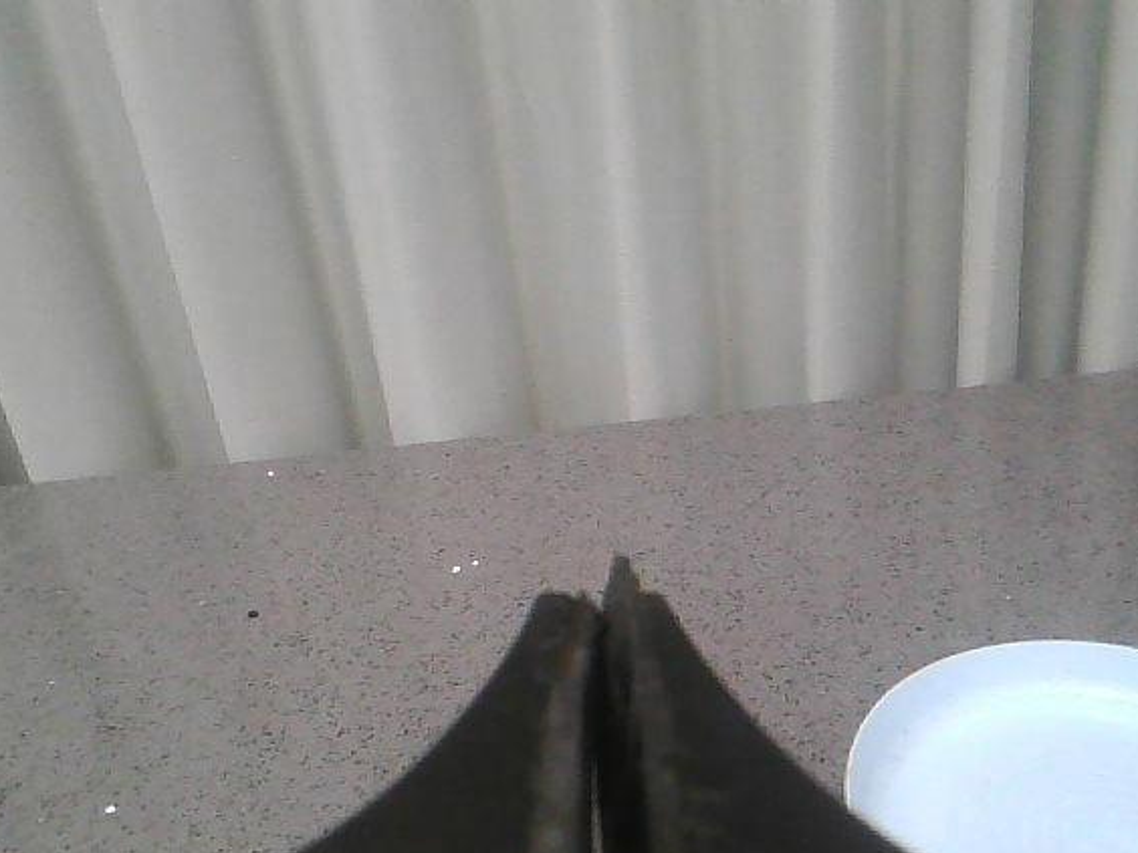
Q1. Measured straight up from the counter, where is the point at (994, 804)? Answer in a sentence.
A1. Relative to the counter, the height of the point at (994, 804) is 0.0 centimetres.

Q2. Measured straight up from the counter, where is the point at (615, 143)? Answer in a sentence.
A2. Relative to the counter, the height of the point at (615, 143) is 20.0 centimetres.

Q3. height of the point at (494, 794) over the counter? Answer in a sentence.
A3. Measured up from the counter, the point at (494, 794) is at 24.6 centimetres.

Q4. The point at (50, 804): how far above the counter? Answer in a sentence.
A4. Measured up from the counter, the point at (50, 804) is at 0.0 centimetres.

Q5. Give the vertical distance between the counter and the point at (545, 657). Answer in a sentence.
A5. Relative to the counter, the height of the point at (545, 657) is 23.8 centimetres.

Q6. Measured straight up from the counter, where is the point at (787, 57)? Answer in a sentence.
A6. Relative to the counter, the height of the point at (787, 57) is 23.7 centimetres.

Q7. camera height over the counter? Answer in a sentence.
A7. The lens's height over the counter is 30.0 centimetres.

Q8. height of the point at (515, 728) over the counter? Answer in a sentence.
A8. Relative to the counter, the height of the point at (515, 728) is 24.2 centimetres.

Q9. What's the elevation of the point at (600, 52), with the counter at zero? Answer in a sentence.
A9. The point at (600, 52) is 25.6 centimetres above the counter.

